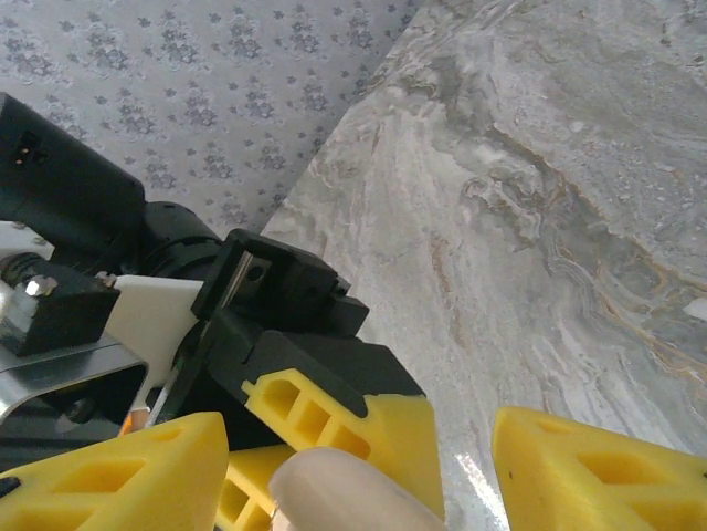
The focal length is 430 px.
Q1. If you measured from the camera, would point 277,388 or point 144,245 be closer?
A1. Point 277,388

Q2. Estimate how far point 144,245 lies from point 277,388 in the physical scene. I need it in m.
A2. ~0.107 metres

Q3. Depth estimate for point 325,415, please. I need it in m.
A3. ~0.124 metres

